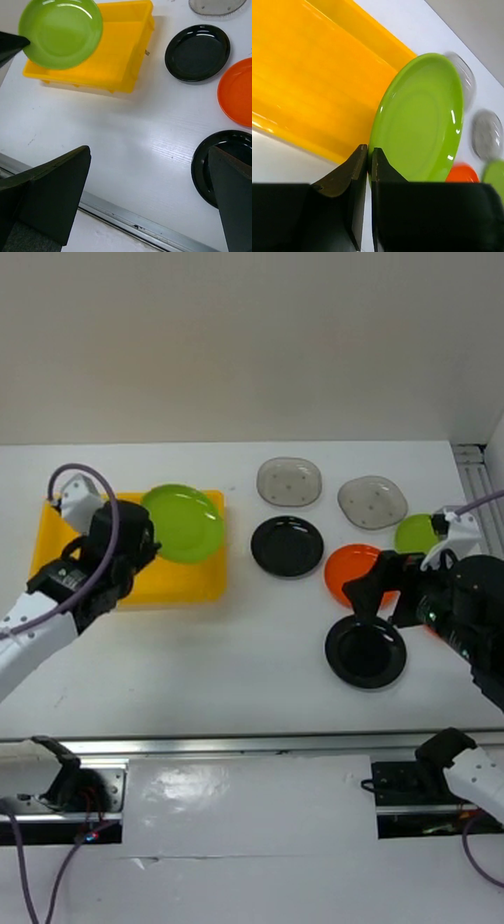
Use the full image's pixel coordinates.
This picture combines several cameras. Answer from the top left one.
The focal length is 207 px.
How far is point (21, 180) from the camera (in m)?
0.08
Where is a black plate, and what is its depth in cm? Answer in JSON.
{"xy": [249, 150], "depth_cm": 38.6}
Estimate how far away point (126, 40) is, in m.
0.58
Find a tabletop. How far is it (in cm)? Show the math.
Location: (141, 136)
Endpoints: (128, 209), (214, 17)
Apparent size = sqrt((214 - 128)^2 + (209 - 17)^2) = 210 px
Physical size ≈ 49.3 cm
Depth = focal length * physical size / apparent size = 207 * 49.3 / 210 = 48.6 cm
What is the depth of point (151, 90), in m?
0.51
